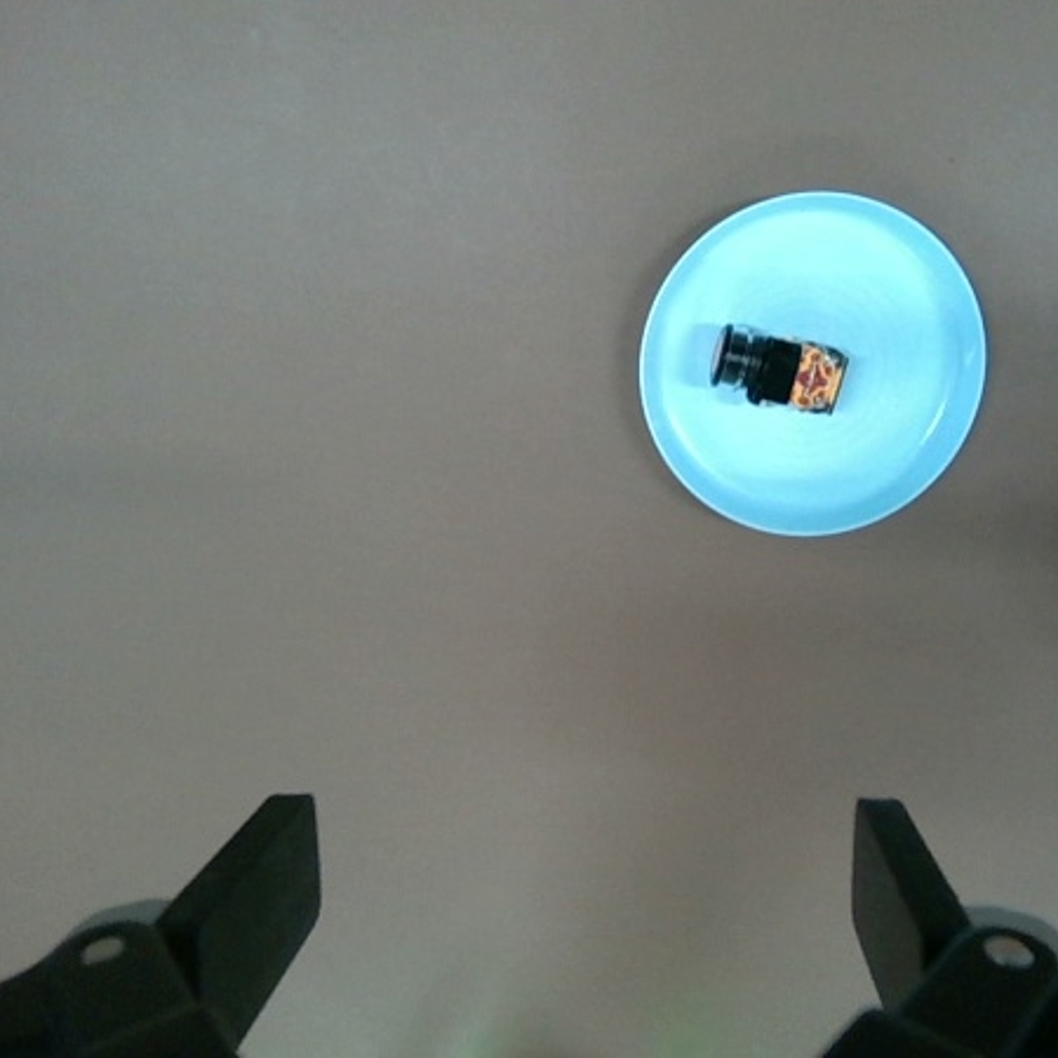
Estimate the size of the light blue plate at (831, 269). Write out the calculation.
Physical size ≈ 18.6 cm
Edge pixels: (640, 364), (983, 364)
Size in the image = 983 - 640 = 343 px
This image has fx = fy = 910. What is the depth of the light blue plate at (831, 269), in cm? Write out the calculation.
Depth = focal length × physical size / size in the image = 910 × 18.6 / 343 = 49.3 cm
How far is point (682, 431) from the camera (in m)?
0.51
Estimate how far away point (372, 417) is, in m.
0.52
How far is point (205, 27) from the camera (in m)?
0.47
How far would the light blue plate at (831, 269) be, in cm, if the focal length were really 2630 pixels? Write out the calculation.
Depth = focal length × physical size / size in the image = 2630 × 18.6 / 343 = 142.6 cm
